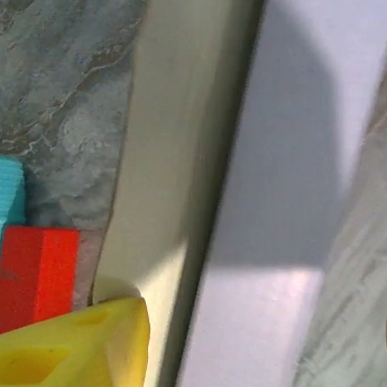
Query: Could you work out how far sideways the hand has to go to line up with the red block located at x=35, y=278? Use mm. Tell me briefly.
Result: 123 mm to the left, roughly.
Query: What's the forward offset of the red block located at x=35, y=278 from the fingertips along the tool axis? Use mm. Tell me briefly.
Result: Around 113 mm to go.
